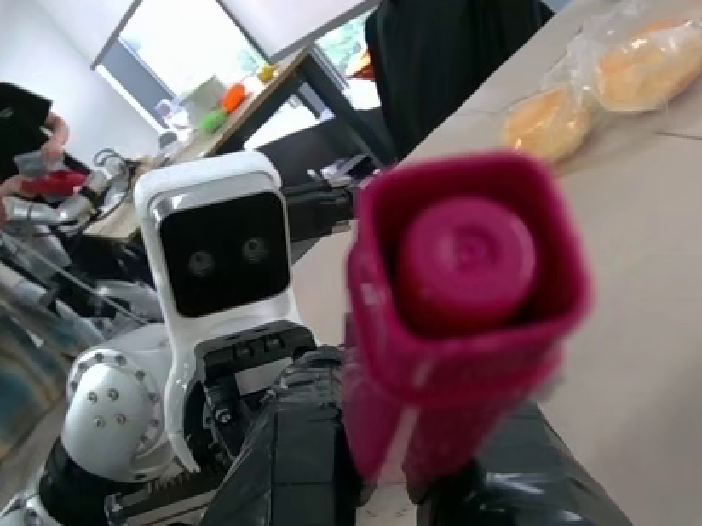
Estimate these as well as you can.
- Camera distance of point (462, 138)?
a: 33 centimeters
b: 66 centimeters
- b
- Point (387, 85) closer than point (440, 38)?
a: No
b: Yes
- a
- What's the distance to point (247, 288) from the camera position?
a: 14 centimeters
b: 23 centimeters
- b
